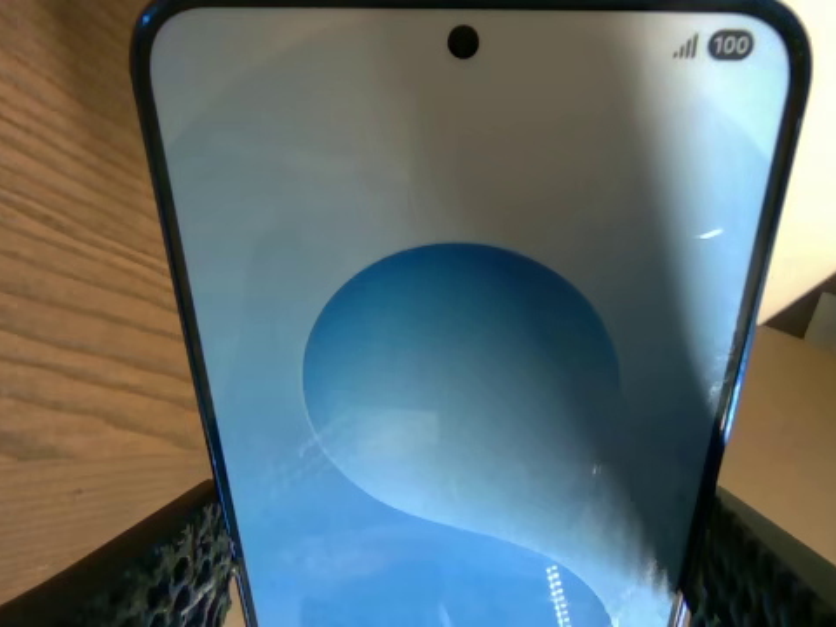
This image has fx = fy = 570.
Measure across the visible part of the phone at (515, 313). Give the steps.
Physical size ≈ 7.4 cm
Edges: (182, 313), (755, 313)
Size in pixels = 755 − 182 = 573 px
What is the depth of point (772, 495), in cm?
84.9
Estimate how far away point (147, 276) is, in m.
0.241
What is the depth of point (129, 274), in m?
0.233
